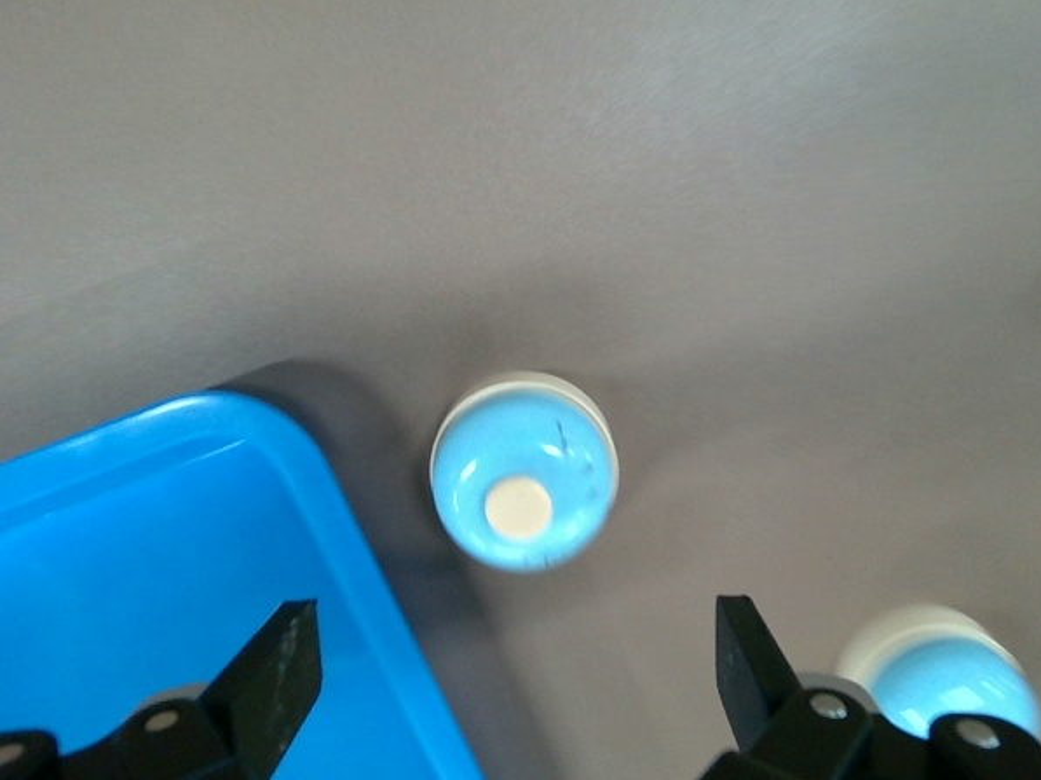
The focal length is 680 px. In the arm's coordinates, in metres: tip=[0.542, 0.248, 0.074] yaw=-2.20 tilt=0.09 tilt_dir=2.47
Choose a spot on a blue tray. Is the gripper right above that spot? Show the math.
Blue tray: at (161, 531)
Where the gripper would land: (524, 537)
Gap right in the image ≈ -0.133 m
Gap up in the image ≈ -0.015 m
Image right, in the arm's axes = (cos(yaw), sin(yaw)) = (cos(-2.20), sin(-2.20)) = (-0.589, -0.808)
Image up, in the arm's axes = (-sin(yaw), cos(yaw)) = (0.808, -0.589)
Move = gap right × image right + gap up × image up = -0.133 × (-0.589, -0.808) + (-0.015) × (0.808, -0.589) = (0.066, 0.116) m
Target = tip + move = (0.542, 0.248) + (0.066, 0.116) = (0.608, 0.364) m
Distance to move = √(0.066² + 0.116²) = 0.133 m
Lined up (within 0.02 m)? 0.133 ≥ 0.02, so no
